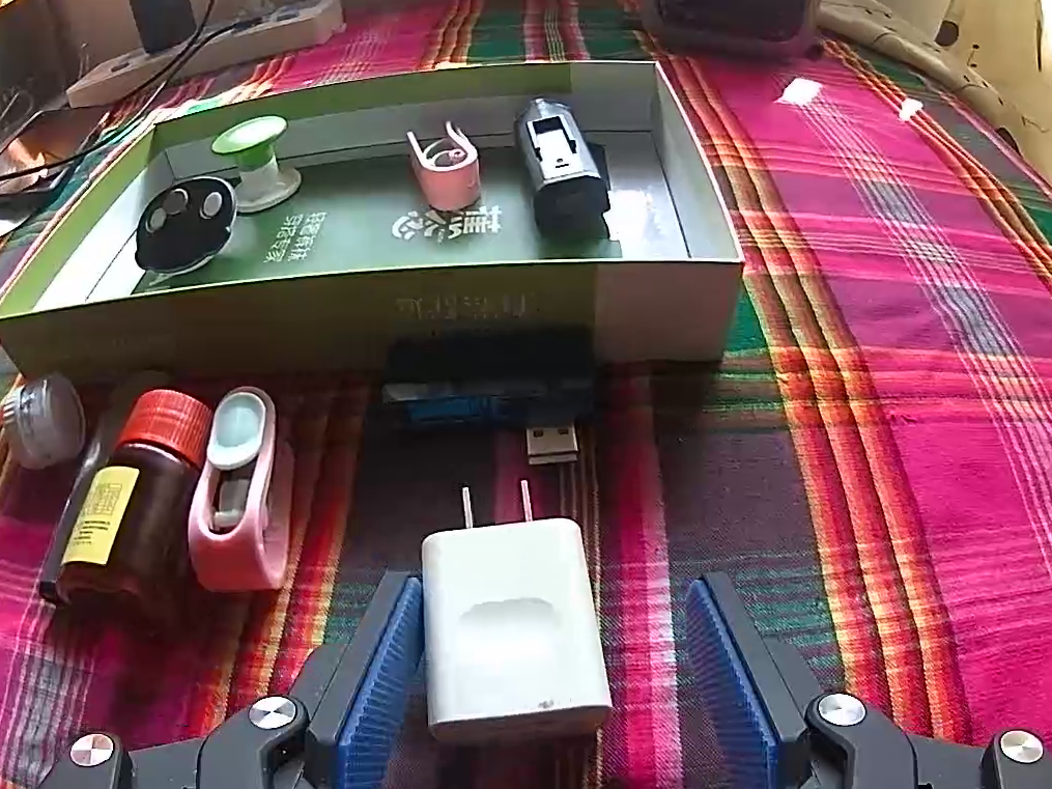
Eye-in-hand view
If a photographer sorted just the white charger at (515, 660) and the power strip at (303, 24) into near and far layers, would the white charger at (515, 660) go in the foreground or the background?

the foreground

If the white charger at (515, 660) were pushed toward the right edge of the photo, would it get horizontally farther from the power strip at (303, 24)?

yes

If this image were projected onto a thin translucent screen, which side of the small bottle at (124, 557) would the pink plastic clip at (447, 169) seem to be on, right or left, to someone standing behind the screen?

left

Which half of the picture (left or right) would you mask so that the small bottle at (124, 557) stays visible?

right

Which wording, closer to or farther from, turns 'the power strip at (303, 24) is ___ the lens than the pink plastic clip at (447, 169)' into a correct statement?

farther from

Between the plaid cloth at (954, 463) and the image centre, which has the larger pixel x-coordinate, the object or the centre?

the object

